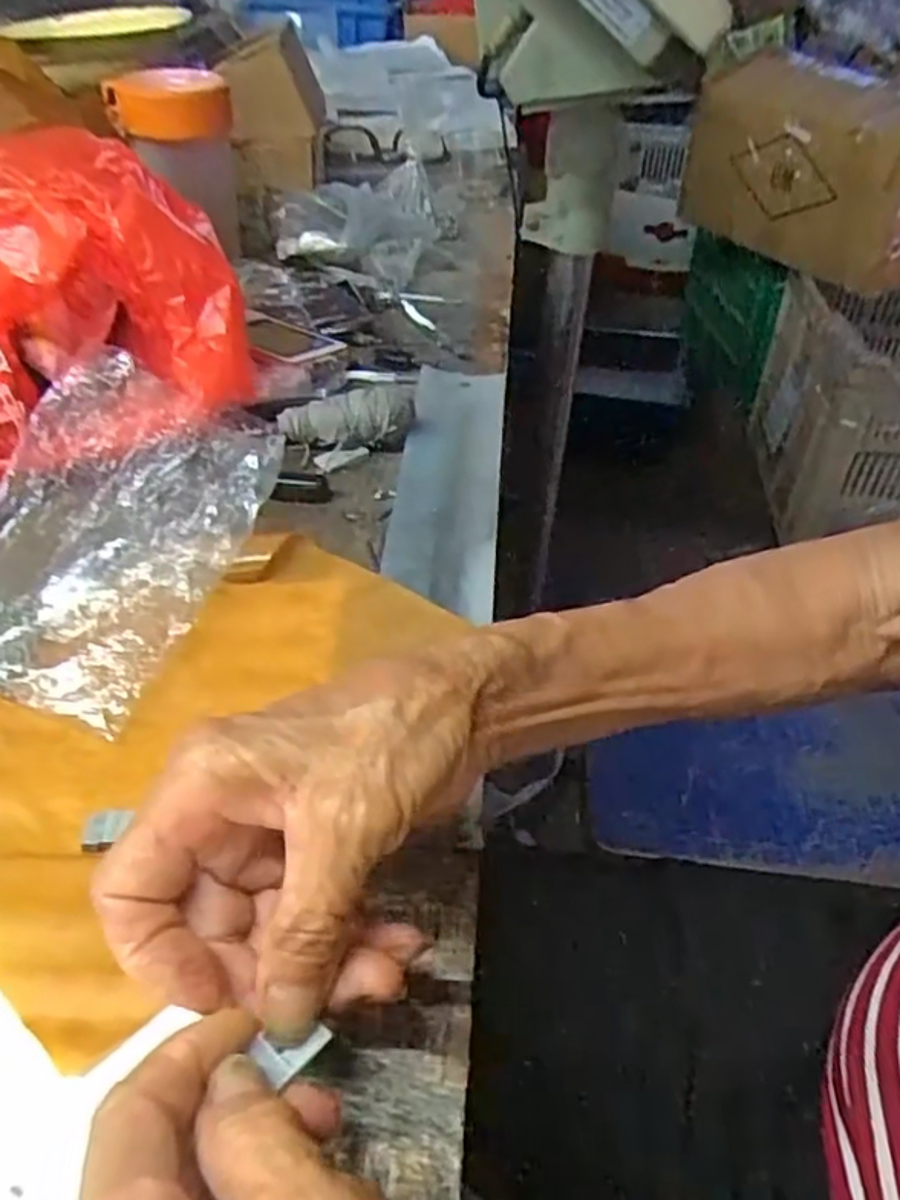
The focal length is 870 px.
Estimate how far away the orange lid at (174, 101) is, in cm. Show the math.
Edges: (106, 110), (231, 101)
True size ≈ 9.0 cm
Size in pixels = √((231 − 106)² + (110 − 101)²) = 125 px
Depth = focal length × true size ÷ size in pixels = 870 × 9.0 ÷ 125 = 62.6 cm
